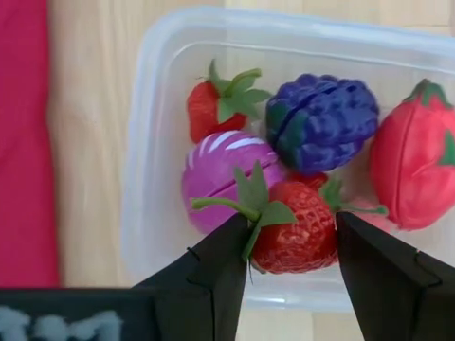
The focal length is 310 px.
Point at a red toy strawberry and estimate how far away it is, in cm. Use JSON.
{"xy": [221, 99], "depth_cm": 14.5}
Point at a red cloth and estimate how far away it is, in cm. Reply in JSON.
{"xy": [7, 235], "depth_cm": 16.6}
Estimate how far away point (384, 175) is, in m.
0.150
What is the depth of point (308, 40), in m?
0.133
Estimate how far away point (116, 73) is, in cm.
17.4
